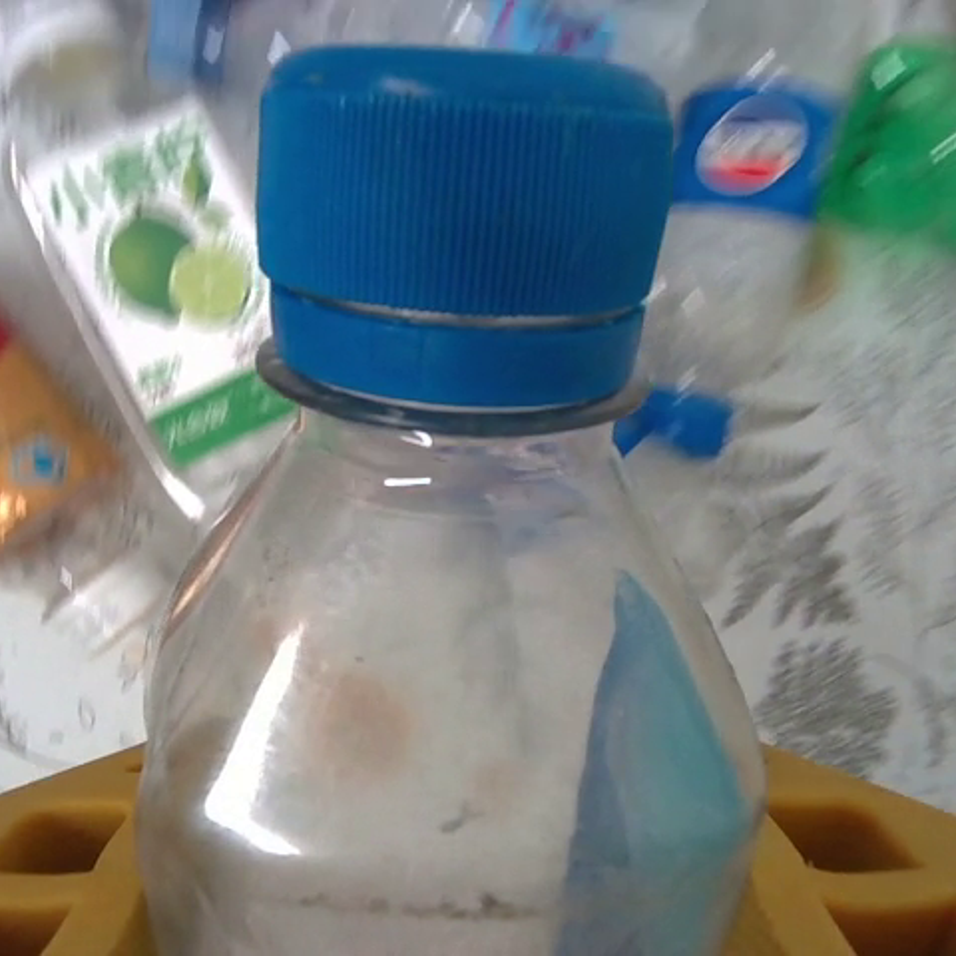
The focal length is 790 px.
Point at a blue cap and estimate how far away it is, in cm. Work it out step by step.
Location: (467, 188)
Opposite edges: (454, 405), (469, 51)
Span in pixels = √((469 - 454)² + (405 - 51)²) = 354 px
Actual span ≈ 2.4 cm
Distance = focal length · actual span / span in pixels = 790 · 2.4 / 354 = 5.4 cm
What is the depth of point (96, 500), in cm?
22.3
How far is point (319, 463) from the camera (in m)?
0.07
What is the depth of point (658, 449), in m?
0.28
